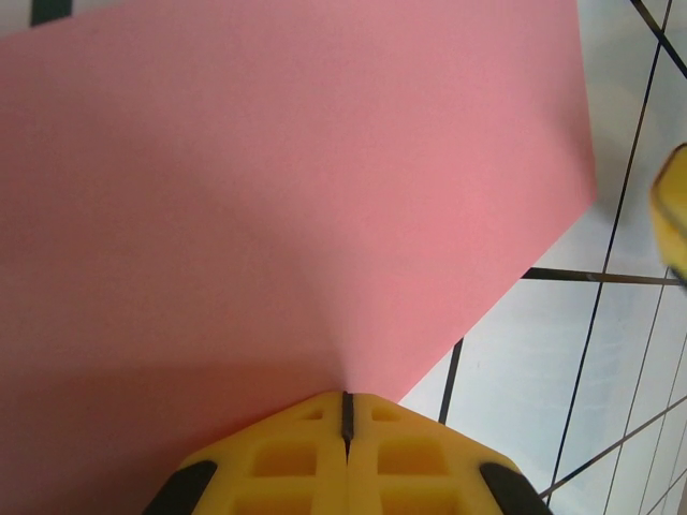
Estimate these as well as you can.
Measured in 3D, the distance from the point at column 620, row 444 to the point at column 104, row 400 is 29.8 centimetres.
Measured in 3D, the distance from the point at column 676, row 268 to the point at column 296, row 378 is 11.4 centimetres.
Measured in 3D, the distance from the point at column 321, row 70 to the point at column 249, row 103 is 1.6 centimetres.
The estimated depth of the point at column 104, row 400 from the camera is 6.2 centimetres.
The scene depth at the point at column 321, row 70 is 7.4 centimetres.
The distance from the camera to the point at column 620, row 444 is 25.7 centimetres.
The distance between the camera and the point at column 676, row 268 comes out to 12.1 centimetres.
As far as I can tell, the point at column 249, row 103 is 6.7 centimetres from the camera.
